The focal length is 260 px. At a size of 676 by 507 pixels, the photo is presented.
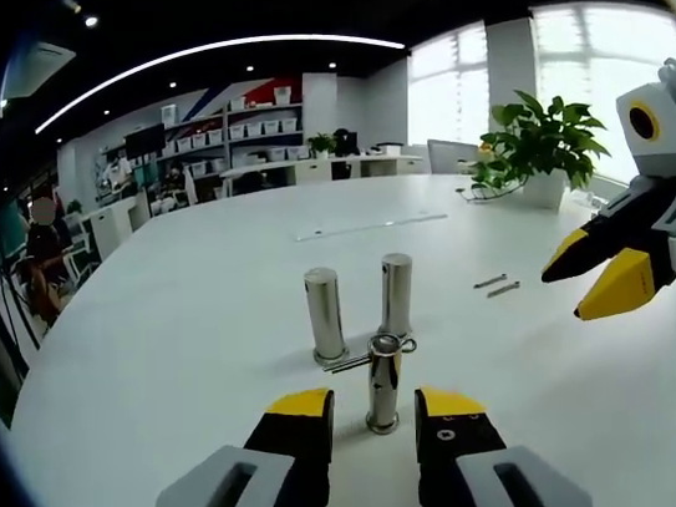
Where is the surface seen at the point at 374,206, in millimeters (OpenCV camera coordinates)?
(79, -106, 579)

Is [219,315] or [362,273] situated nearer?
[219,315]

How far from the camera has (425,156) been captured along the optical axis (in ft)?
12.585

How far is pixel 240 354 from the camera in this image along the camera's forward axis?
0.605 ft

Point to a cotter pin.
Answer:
(350,364)

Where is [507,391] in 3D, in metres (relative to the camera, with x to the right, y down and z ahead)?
(0.107, 0.088, 0.126)

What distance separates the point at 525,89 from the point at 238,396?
125.43 inches

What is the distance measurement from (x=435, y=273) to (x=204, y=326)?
0.806ft

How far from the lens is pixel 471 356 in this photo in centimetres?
16.1

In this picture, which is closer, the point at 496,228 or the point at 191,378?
the point at 191,378

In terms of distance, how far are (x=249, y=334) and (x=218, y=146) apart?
209.85 inches

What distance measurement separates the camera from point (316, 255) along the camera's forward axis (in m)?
0.346

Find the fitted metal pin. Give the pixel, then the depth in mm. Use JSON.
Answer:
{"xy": [384, 389], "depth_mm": 103}

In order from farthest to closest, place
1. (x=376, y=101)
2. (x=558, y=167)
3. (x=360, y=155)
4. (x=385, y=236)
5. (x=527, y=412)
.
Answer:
(x=376, y=101) > (x=360, y=155) > (x=558, y=167) > (x=385, y=236) > (x=527, y=412)

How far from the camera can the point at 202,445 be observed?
0.110 metres

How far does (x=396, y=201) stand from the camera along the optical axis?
2.034 ft

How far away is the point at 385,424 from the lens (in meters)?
0.116

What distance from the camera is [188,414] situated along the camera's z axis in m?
0.130

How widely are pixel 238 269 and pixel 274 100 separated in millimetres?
5506
